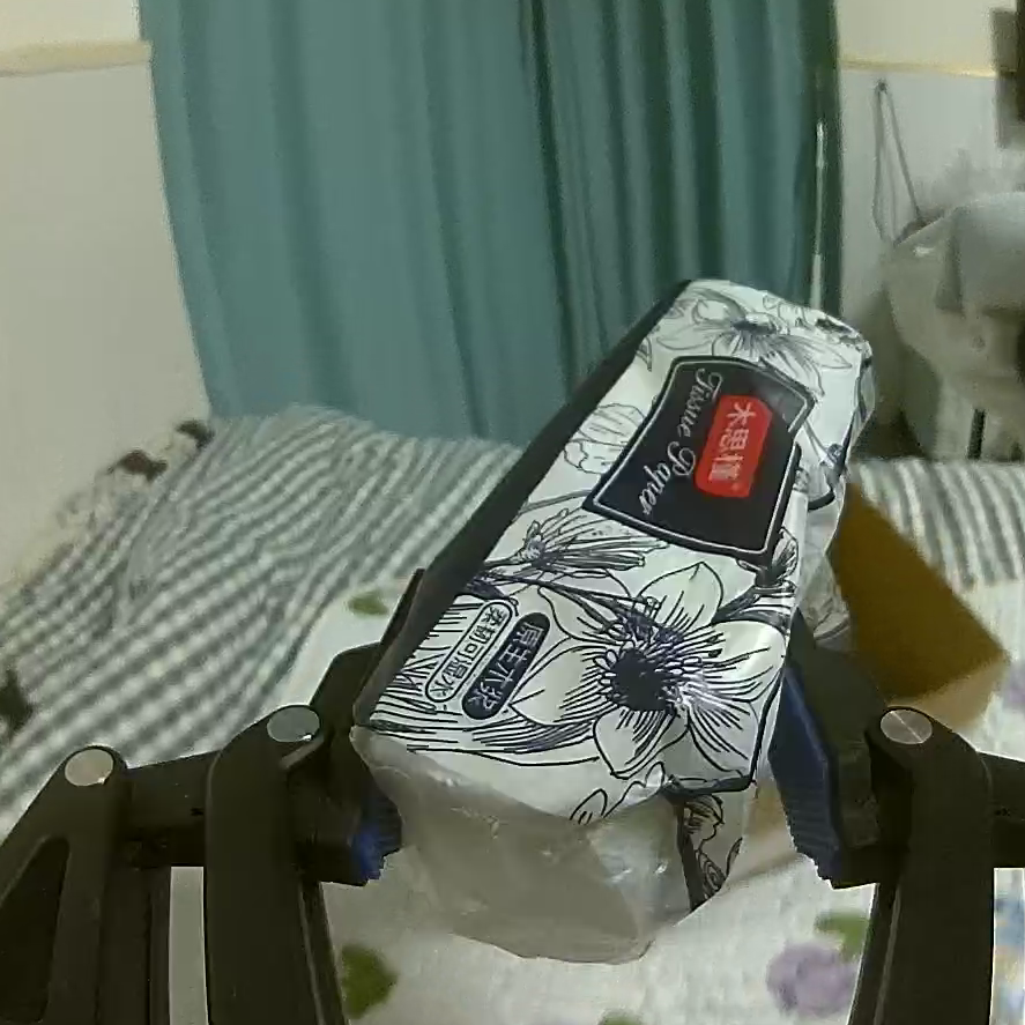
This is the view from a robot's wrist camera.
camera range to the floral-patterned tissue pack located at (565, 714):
72 mm.
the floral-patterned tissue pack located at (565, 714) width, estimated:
44 mm.
